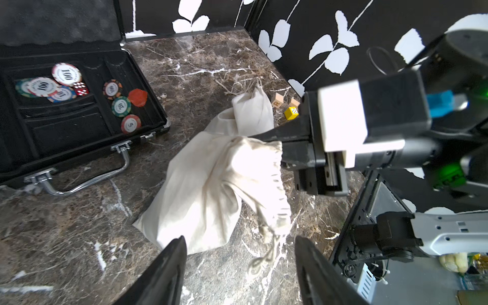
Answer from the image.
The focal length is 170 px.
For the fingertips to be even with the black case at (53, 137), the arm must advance 20 cm.
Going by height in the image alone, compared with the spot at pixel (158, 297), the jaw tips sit higher.
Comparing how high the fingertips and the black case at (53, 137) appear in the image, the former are lower.
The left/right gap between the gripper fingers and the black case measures 31 cm left.
